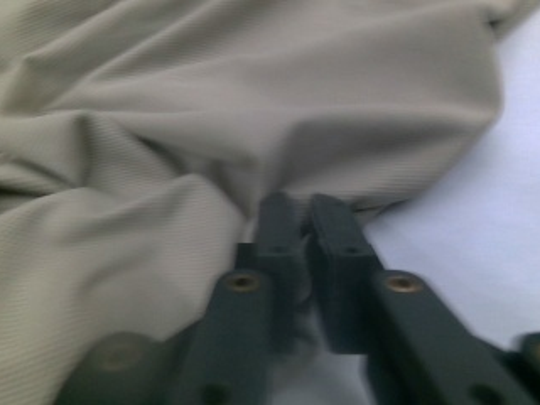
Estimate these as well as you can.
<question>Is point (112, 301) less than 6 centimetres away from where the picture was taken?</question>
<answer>No</answer>
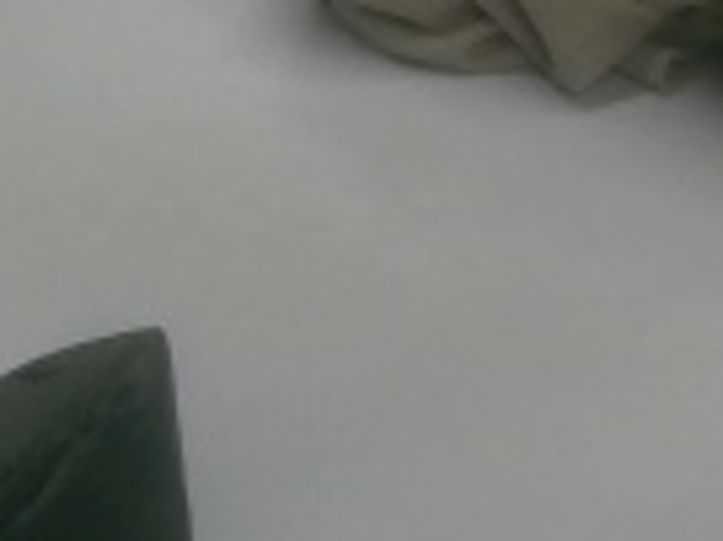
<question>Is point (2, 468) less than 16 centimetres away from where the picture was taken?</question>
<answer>Yes</answer>
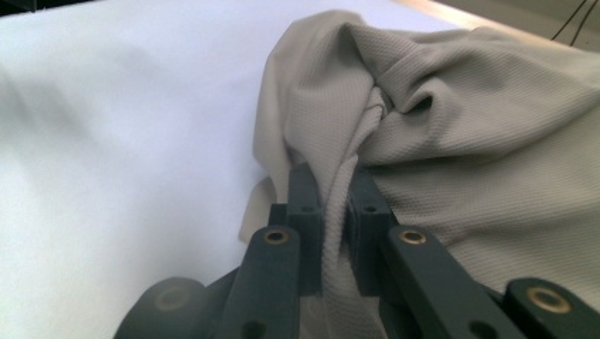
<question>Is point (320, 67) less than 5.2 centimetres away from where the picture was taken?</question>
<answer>No</answer>
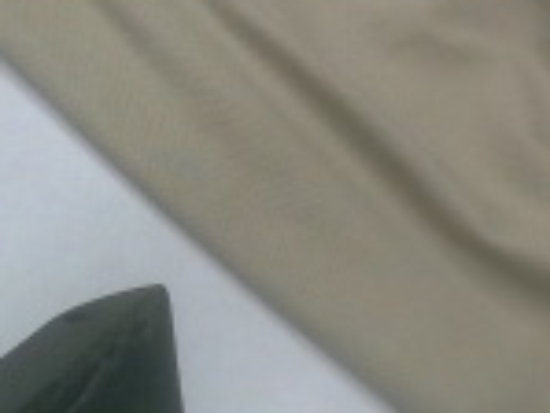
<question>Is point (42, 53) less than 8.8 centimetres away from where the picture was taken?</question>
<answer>No</answer>
